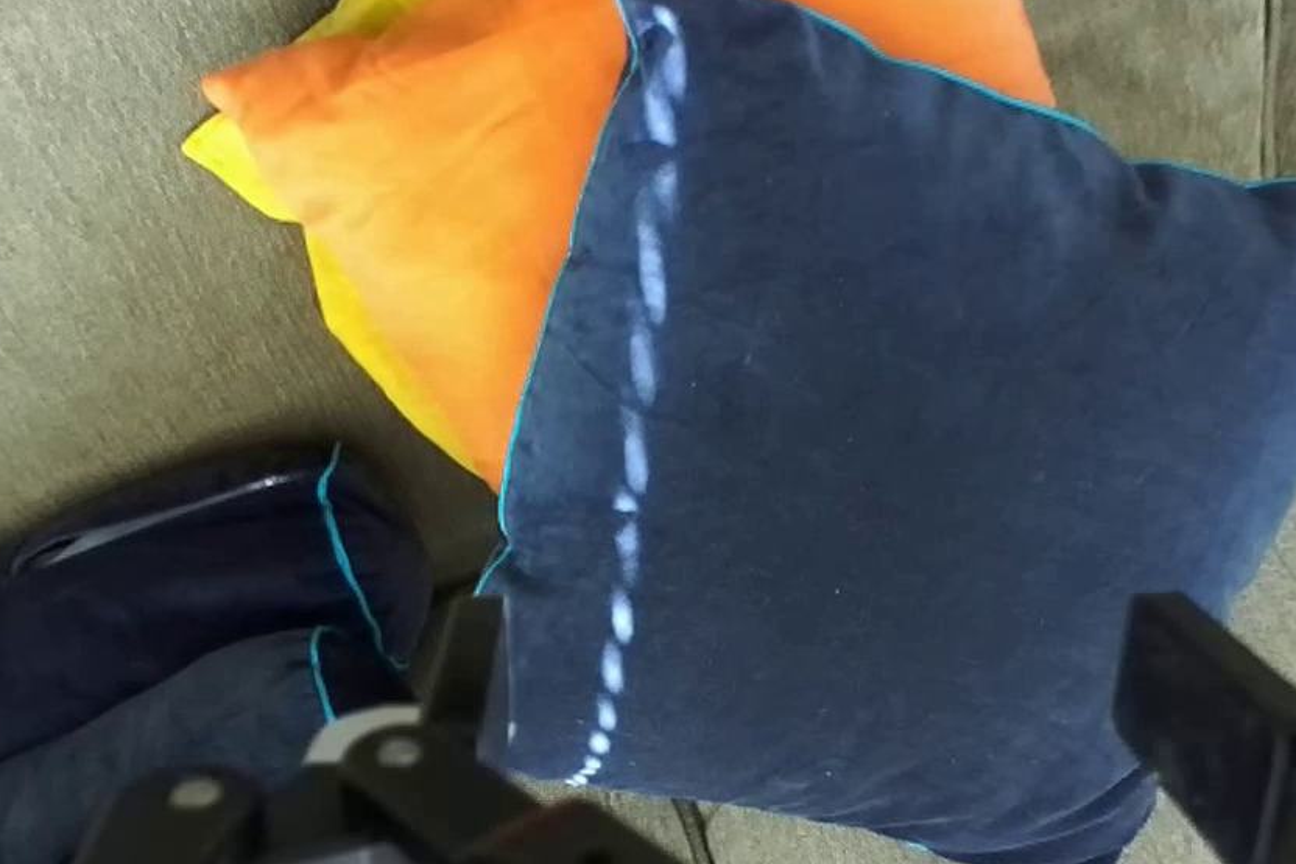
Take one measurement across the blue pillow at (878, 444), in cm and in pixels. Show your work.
Physical size: about 34.5 cm
Edge pixels: (543, 330), (1252, 572)
Size in the image = sqrt((1252 - 543)^2 + (572 - 330)^2) = 749 px
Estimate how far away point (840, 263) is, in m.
0.446
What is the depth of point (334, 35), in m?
0.580
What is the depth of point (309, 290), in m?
0.728
